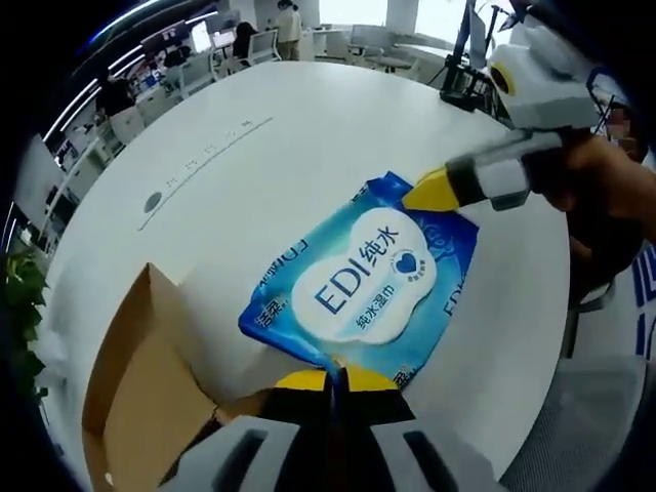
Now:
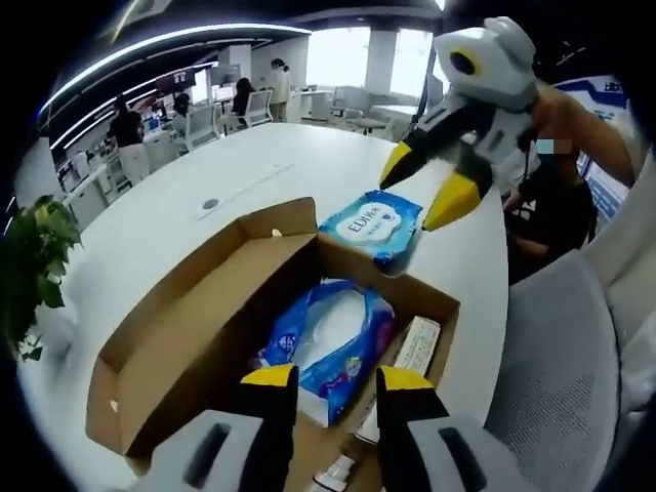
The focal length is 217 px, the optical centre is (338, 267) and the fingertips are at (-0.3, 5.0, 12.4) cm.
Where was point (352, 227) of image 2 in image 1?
[325, 295]
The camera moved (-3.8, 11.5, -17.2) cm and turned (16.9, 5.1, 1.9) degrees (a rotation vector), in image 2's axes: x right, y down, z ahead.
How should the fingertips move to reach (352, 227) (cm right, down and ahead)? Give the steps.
Same point in image 1: (325, 295)
Lens distortion: small
Corrected for the turn = (325, 295) rotated by (-16.9, -5.1, -1.9) degrees = (305, 366)
Parallax in y = 366 - 227 = 139 px
Pixels from centre = 366 - 267 = 99 px
Depth = (focal length · move down - pixels from centre · move ahead) / parallax = (217 · 11.5 - 99 · (-17.2)) / 139 = (2495.5 - (-1702.8)) / 139 = 4198.3 / 139 = 30.2 cm
Right of the camera = (x - centre x) · depth / focal length = (352 - 338) · 30.2 / 217 = 1.9 cm
Down from the camera = (y - centre y) · depth / focal length = (227 - 267) · 30.2 / 217 = -5.6 cm
From the fingertips = (right, down, depth) - fingertips = (1.9, -5.6, 30.2) - (-0.3, 5.0, 12.4) = (2.2, -10.6, 17.8) cm
Between the fingers? no
